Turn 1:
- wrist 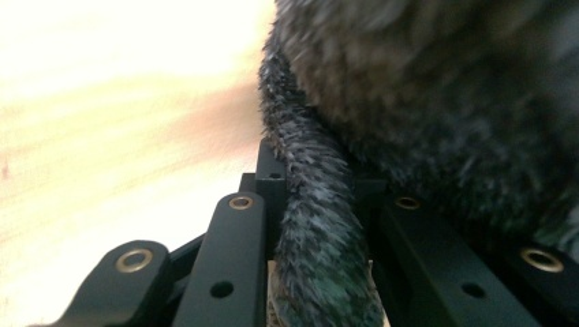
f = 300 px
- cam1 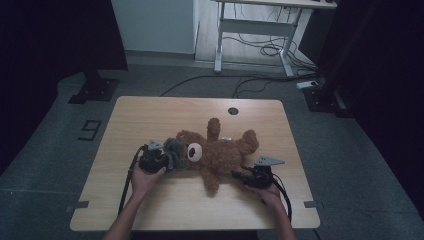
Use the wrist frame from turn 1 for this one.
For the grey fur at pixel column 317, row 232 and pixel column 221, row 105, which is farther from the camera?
Pixel column 221, row 105
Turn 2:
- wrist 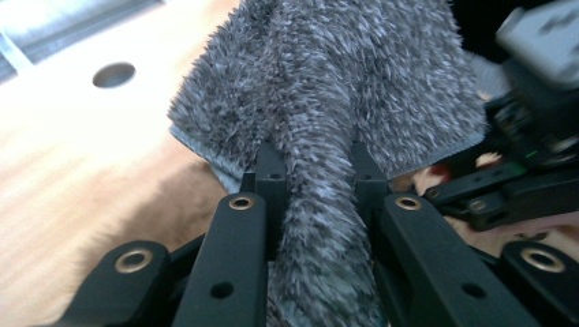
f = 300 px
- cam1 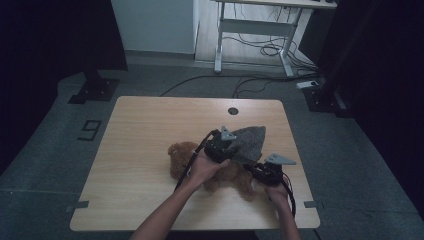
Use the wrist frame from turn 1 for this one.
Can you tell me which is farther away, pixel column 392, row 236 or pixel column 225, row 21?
Pixel column 225, row 21
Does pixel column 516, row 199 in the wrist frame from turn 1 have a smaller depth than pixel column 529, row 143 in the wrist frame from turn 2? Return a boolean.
True
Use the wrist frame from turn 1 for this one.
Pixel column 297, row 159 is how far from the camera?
0.087 metres
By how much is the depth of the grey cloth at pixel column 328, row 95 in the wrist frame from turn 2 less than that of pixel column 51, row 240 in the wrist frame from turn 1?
0.025 metres
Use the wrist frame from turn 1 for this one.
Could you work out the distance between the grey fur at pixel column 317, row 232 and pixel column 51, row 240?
0.119 metres
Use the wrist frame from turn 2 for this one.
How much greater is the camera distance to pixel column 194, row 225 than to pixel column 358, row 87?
0.128 metres
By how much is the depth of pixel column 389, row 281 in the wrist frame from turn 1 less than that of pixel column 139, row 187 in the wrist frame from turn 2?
0.193 metres
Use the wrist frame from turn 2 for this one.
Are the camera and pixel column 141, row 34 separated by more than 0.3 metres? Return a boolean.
True
